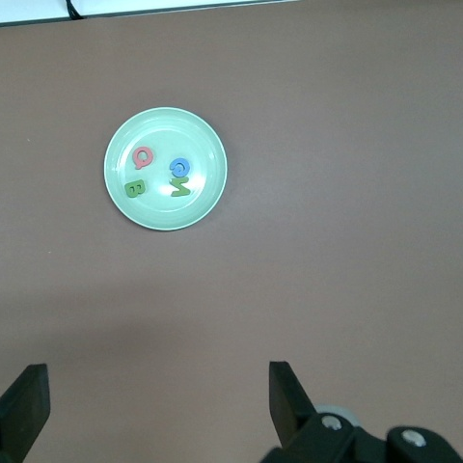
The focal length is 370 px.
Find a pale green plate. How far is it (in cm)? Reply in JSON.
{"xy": [165, 193], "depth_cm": 61.6}
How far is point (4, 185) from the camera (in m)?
0.621
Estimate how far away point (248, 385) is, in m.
0.623
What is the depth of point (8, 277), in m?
0.622
